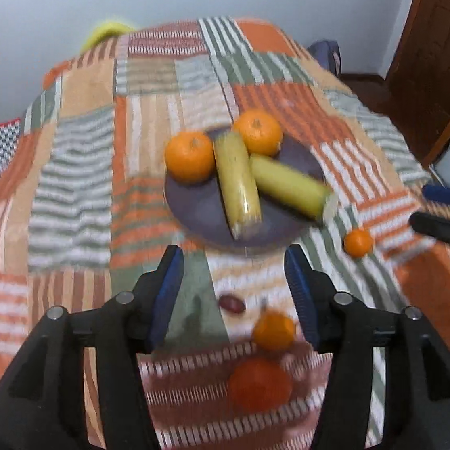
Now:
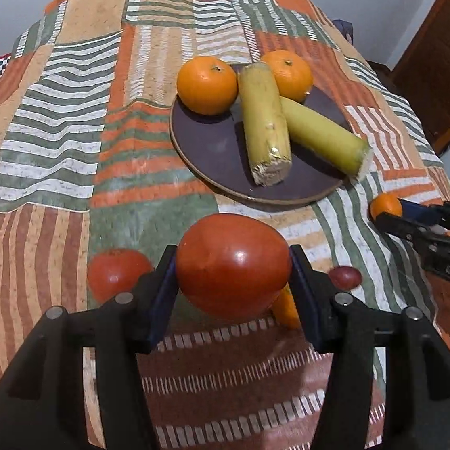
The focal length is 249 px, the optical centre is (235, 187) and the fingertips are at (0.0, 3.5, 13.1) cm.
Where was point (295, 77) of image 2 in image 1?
[264, 136]
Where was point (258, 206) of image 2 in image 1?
[241, 254]
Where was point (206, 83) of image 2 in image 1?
[187, 158]
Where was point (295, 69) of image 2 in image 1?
[265, 128]
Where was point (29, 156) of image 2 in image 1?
[54, 230]
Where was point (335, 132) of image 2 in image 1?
[300, 184]
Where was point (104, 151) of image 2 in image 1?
[114, 222]
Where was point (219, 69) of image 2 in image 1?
[197, 143]
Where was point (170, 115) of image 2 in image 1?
[163, 186]
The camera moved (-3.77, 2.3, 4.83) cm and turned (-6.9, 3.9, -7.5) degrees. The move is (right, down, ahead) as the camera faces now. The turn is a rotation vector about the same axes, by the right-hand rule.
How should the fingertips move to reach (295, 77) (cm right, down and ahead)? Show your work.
Same point in image 1: (264, 136)
Lens distortion: too large to triangulate
Depth ≈ 23.6 cm
Right of the camera ≈ 6.2 cm
Down from the camera ≈ -11.5 cm
From the fingertips = (right, down, depth) − fingertips = (6.2, -11.5, 23.6) − (0.0, 3.5, 13.1) = (6.2, -15.0, 10.5) cm
Would the fingertips close on that exact spot? no
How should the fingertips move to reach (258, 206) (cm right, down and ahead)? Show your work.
Same point in image 1: (241, 254)
Lens distortion: small
With the camera's turn undone = (241, 254) rotated by (6.9, -3.9, 7.5) degrees = (217, 222)
Parallax in x = 217 − 258 = -41 px
Pixels from centre = 217 − 235 = -18 px
Depth = (focal length × move right − pixels from centre × move ahead) / parallax = (249 × (-3.77) − (-18) × 4.83) / (-41) = (-938.73 − (-86.94)) / (-41) = -851.79 / (-41) = 20.8 cm
Right of the camera = (x − centre x) × depth / focal length = (258 − 235) × 20.8 / 249 = 1.9 cm
Down from the camera = (y − centre y) × depth / focal length = (206 − 187) × 20.8 / 249 = 1.6 cm
From the fingertips = (right, down, depth) − fingertips = (1.9, 1.6, 20.8) − (0.0, 3.5, 13.1) = (1.9, -1.9, 7.7) cm
Would the fingertips close on that exact spot? no
